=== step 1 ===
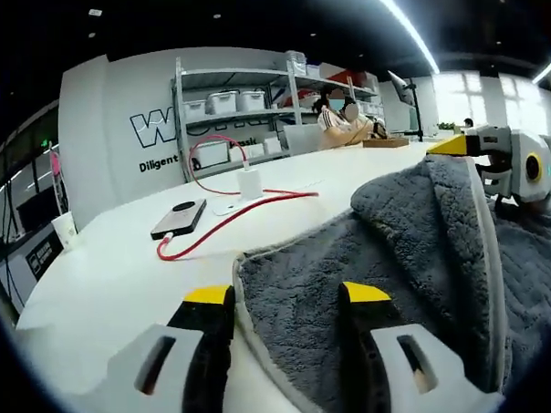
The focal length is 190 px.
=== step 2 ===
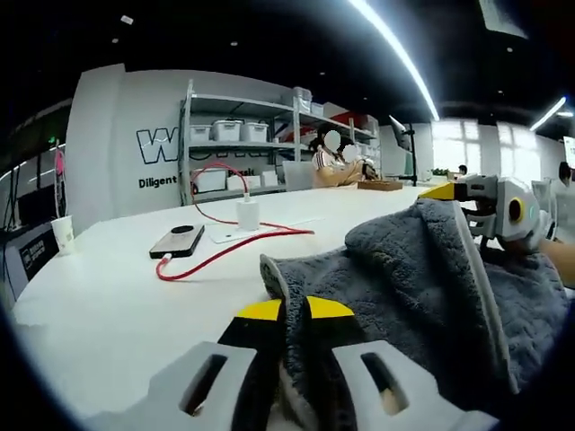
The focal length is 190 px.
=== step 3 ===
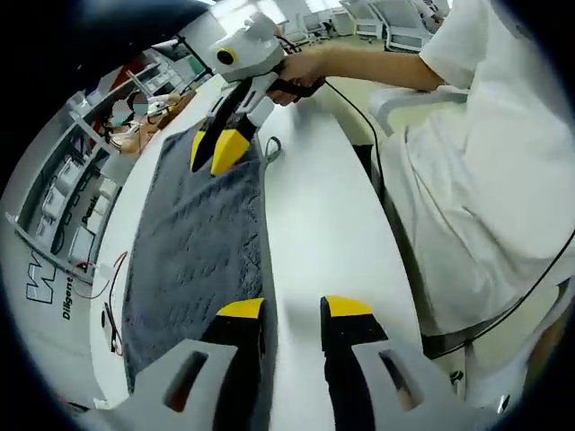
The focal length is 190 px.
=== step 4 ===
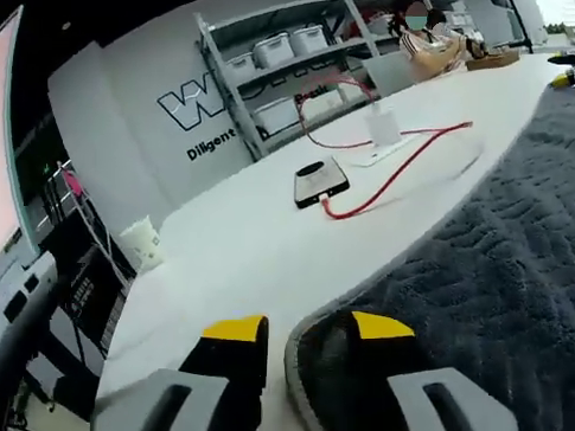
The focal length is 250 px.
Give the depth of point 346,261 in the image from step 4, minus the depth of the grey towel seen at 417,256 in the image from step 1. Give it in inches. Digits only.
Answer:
3.8
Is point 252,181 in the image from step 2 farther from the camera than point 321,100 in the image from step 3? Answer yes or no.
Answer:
Yes
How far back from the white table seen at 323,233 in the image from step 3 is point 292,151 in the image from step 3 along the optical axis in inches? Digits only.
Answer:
2.6
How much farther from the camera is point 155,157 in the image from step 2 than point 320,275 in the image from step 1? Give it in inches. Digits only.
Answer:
68.3
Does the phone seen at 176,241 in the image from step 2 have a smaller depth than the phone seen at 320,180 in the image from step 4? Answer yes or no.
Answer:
Yes
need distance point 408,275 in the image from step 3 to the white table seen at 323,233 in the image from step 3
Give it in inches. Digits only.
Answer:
5.7
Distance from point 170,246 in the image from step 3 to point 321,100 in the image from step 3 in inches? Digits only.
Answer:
12.3
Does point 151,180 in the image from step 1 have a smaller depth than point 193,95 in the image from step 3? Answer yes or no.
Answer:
No
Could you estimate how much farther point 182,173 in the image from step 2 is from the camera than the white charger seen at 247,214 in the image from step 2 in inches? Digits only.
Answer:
67.4
